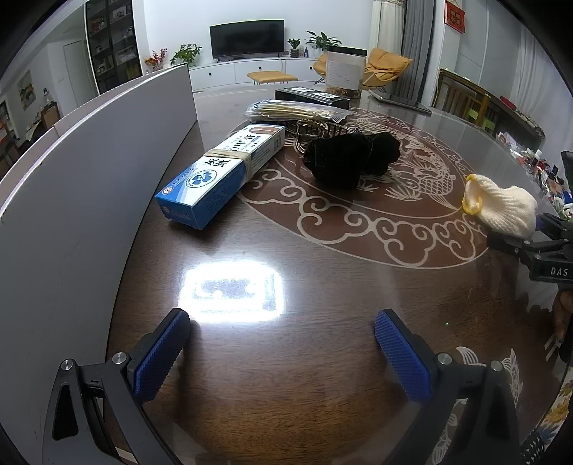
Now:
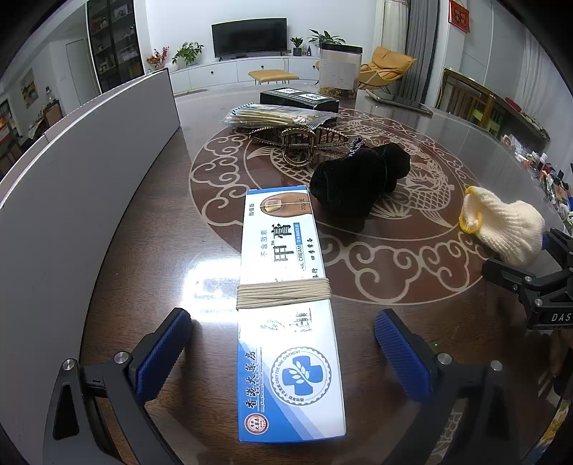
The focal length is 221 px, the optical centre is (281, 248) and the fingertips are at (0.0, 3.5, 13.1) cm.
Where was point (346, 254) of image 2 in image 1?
[374, 227]
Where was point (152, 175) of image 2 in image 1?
[174, 166]
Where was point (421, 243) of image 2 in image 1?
[433, 220]
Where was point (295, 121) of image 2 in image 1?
[320, 114]
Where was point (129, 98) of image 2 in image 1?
[148, 92]
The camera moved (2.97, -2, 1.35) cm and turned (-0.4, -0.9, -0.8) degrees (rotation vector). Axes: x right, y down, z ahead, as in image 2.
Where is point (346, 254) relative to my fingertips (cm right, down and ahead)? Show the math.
Same point in image 1: (374, 227)
Lens distortion: too large to triangulate
Estimated depth ~ 14.1 cm
Right of the camera ~ 4.3 cm
Down from the camera ~ 0.4 cm
From the fingertips = (right, down, depth) - fingertips = (4.3, 0.4, 14.1) - (0.0, 3.5, 13.1) = (4.3, -3.1, 1.0) cm
Between the fingers? no
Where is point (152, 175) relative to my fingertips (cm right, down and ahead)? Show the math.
Same point in image 1: (174, 166)
Lens distortion: too large to triangulate
Estimated depth ~ 20.4 cm
Right of the camera ~ -14.2 cm
Down from the camera ~ -8.0 cm
From the fingertips = (right, down, depth) - fingertips = (-14.2, -8.0, 20.4) - (0.0, 3.5, 13.1) = (-14.2, -11.5, 7.3) cm
Between the fingers? no
